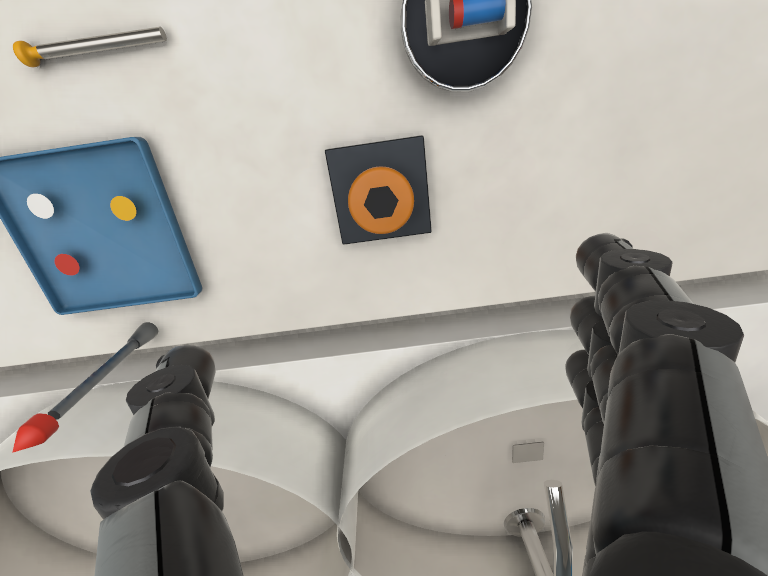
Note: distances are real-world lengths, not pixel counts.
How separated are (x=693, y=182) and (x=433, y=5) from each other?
364 millimetres

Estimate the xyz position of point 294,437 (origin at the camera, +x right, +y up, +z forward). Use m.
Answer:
(-0.124, -0.208, 0.500)

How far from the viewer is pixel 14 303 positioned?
1.557 feet

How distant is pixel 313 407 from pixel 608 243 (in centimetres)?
51.9

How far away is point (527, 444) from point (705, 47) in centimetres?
54.7

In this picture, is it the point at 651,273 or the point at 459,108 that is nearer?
the point at 651,273

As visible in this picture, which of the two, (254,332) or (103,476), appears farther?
(254,332)

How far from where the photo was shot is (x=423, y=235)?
1.463ft

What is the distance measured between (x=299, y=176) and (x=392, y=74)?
0.15 metres

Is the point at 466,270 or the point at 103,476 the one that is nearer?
the point at 103,476

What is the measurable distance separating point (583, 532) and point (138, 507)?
0.82 metres

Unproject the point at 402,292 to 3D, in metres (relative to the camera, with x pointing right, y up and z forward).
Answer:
(0.025, -0.006, 0.478)

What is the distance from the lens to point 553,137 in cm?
40.2

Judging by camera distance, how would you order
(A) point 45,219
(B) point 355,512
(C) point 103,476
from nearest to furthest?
(C) point 103,476
(A) point 45,219
(B) point 355,512

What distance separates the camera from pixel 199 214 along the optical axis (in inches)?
16.95

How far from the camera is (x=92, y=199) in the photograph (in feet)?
1.37

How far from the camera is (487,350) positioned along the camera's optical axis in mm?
490

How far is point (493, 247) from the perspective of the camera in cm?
45.4

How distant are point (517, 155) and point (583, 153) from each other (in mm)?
75

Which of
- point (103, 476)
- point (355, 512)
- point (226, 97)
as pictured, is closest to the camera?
point (103, 476)

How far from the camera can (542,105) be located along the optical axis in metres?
0.39

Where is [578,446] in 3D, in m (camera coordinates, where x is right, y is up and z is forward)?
(0.315, -0.257, 0.583)

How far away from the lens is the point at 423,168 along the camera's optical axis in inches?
15.90
